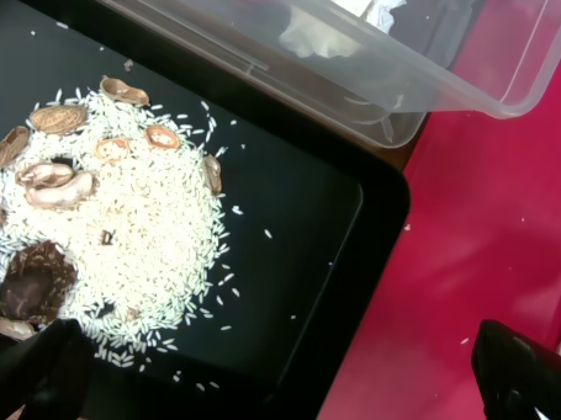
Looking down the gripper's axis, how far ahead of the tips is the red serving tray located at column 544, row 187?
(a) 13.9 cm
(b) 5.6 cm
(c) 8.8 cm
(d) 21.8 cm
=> d
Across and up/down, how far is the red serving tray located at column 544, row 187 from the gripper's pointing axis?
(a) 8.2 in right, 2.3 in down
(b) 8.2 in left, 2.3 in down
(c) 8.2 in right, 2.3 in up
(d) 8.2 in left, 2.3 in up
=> a
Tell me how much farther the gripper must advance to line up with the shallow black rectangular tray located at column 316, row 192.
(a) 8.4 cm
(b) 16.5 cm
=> b
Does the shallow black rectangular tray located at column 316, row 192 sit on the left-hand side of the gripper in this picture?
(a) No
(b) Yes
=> a
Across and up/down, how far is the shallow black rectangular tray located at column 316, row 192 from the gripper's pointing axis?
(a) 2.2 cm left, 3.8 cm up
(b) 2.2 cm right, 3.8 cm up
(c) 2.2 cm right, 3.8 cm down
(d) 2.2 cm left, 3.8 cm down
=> c
